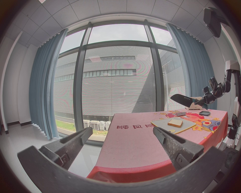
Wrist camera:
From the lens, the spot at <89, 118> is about 1067 mm away.
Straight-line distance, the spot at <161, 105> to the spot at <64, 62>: 2028 mm.
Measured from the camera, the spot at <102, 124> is 1066 mm away.
